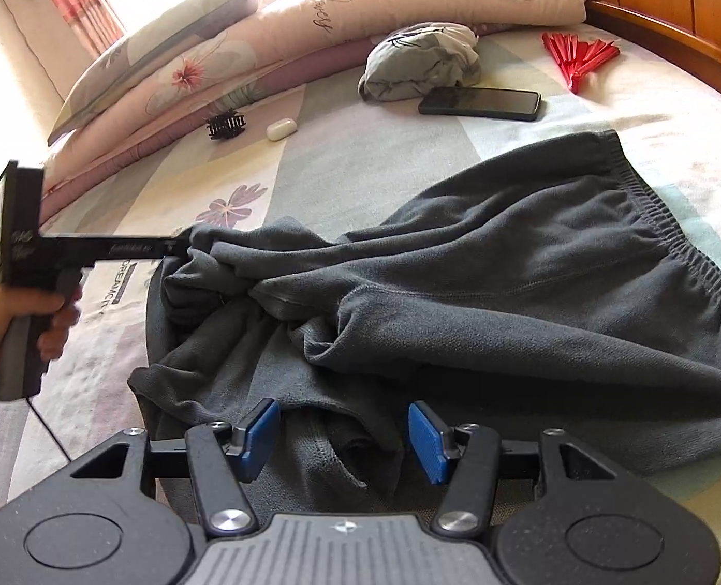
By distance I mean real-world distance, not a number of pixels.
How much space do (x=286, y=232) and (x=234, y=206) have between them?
226 millimetres

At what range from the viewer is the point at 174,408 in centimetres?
19.8

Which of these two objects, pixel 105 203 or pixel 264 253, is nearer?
pixel 264 253

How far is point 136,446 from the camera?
73 millimetres

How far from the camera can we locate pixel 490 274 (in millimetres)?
218

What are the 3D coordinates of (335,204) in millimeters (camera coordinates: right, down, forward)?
(-25, -90, 386)

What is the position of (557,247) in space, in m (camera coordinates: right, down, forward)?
(0.129, -0.031, 0.229)

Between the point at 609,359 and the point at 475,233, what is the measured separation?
10.9cm

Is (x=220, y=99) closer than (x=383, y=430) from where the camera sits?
No

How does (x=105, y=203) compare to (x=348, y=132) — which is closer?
(x=348, y=132)

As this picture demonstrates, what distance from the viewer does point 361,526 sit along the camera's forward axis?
0.05 meters

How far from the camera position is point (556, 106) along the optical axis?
41.0cm

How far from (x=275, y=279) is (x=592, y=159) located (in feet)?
0.92

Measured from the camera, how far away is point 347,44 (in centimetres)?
70.1

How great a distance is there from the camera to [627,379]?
0.15 metres

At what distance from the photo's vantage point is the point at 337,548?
4.9 cm

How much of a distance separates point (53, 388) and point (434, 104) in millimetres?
614

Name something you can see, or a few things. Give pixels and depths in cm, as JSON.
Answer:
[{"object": "bed", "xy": [358, 140], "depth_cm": 47.2}, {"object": "earbud case", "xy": [281, 129], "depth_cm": 56.3}, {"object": "phone", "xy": [481, 103], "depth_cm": 44.1}]
